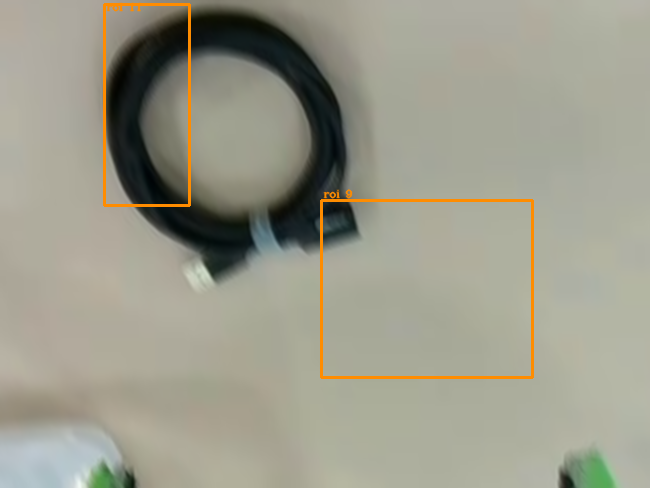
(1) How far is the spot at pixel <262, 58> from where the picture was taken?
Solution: Around 33.8 cm.
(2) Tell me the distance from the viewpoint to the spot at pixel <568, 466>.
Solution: Around 12.9 cm.
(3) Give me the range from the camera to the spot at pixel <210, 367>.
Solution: Around 43.5 cm.
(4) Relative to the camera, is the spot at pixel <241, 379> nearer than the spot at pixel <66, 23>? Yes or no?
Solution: No.
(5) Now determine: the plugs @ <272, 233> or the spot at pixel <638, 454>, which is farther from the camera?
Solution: The spot at pixel <638, 454>.
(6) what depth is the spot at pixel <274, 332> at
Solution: Around 42.2 cm.
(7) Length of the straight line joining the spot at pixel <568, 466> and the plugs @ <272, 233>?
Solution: Around 26.1 cm.
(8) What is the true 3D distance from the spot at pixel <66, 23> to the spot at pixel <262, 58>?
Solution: Around 10.6 cm.
